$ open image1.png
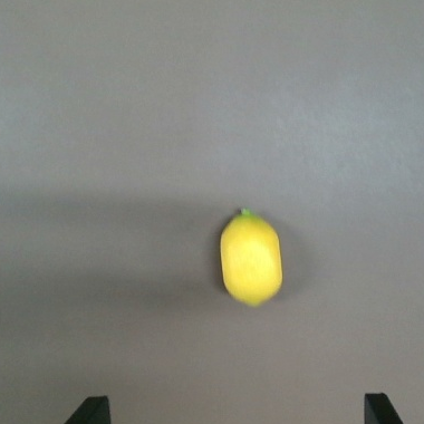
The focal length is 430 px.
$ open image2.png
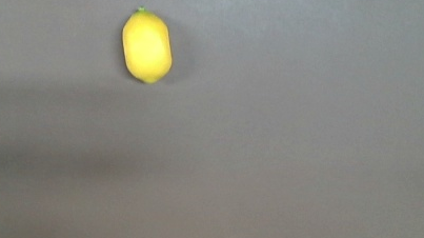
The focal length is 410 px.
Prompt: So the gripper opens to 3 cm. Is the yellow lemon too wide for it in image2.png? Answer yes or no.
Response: Yes.

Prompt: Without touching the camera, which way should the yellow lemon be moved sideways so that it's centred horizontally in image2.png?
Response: right

